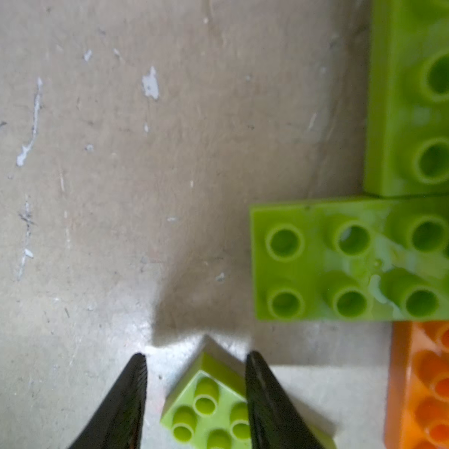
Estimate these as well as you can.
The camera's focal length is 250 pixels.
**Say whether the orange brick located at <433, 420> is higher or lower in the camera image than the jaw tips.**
Lower

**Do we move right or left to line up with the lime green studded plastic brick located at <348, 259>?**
Right

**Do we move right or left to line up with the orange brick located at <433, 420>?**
Right

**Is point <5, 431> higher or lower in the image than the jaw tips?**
Lower

